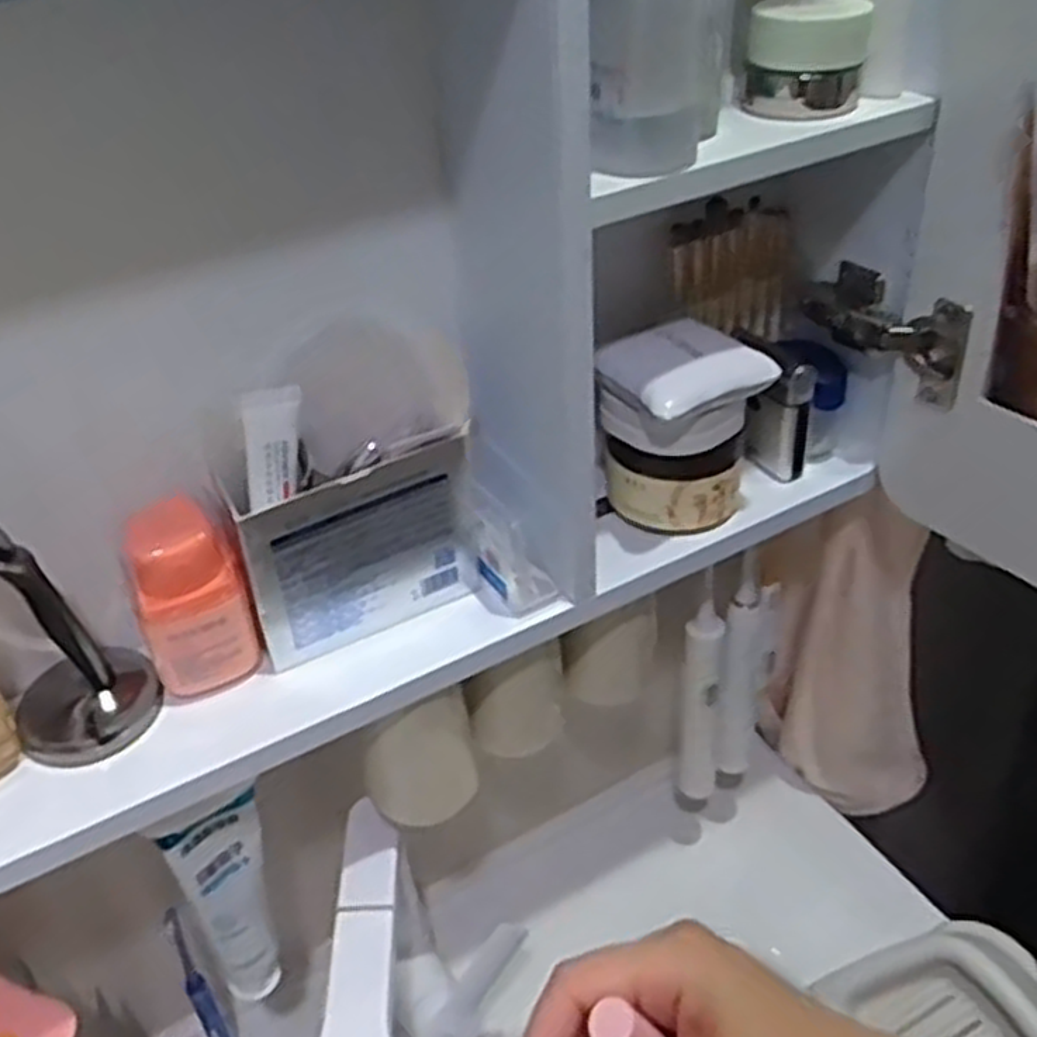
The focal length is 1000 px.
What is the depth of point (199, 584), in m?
0.459
